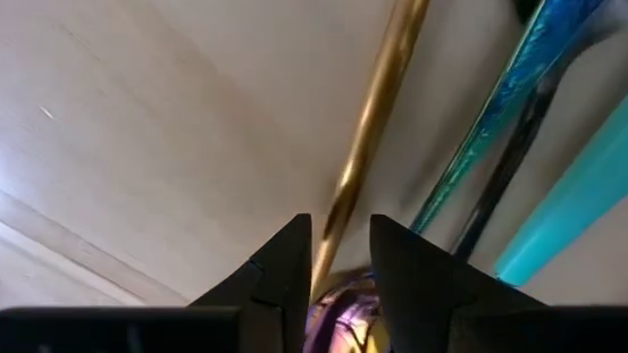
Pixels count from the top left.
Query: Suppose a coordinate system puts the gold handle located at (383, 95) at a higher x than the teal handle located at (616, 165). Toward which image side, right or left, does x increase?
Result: left
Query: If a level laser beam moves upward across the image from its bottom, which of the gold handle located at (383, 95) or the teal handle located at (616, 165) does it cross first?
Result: the teal handle
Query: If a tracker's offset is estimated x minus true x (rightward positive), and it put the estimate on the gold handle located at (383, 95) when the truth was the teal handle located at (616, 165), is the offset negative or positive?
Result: negative
